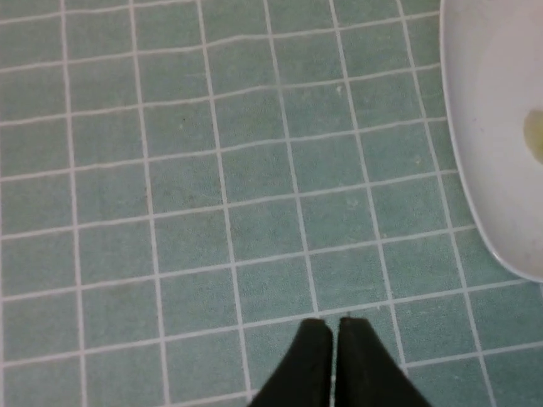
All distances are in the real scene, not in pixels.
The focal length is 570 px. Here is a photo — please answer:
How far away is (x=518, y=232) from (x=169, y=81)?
253 mm

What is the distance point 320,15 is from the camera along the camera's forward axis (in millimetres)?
411

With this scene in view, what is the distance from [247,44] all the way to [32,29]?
0.491ft

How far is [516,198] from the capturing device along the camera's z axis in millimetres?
357

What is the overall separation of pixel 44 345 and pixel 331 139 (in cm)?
21.9

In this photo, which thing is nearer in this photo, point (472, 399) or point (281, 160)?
point (472, 399)

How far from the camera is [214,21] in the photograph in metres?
0.413

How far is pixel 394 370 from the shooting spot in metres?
0.090

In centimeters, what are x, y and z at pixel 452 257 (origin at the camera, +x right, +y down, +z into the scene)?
(11.5, 3.5, 35.3)

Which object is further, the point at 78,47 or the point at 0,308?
the point at 78,47

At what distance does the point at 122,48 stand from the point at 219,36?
67mm

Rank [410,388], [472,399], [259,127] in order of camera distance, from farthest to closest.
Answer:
1. [259,127]
2. [472,399]
3. [410,388]

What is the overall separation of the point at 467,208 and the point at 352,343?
0.937 ft

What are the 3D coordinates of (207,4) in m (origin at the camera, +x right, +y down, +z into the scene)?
(-0.045, -0.142, 0.418)

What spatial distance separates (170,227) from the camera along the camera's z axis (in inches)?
14.55

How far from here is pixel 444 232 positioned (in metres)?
0.358

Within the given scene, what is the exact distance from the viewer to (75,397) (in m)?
0.341

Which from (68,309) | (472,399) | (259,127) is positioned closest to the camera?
(472,399)

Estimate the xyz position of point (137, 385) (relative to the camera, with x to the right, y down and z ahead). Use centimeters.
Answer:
(-7.8, 10.7, 34.1)

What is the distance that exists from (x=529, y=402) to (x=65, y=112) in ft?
1.146

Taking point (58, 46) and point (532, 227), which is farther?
point (58, 46)

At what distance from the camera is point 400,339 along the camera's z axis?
34.0 centimetres

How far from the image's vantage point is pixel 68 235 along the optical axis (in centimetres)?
37.2
